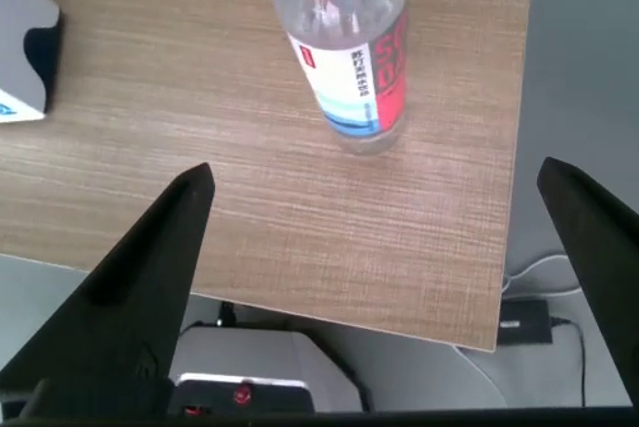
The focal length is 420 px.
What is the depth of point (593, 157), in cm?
101.5
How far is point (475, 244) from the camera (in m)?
0.299
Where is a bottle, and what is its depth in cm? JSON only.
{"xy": [349, 57], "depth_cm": 18.4}
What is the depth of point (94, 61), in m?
0.373
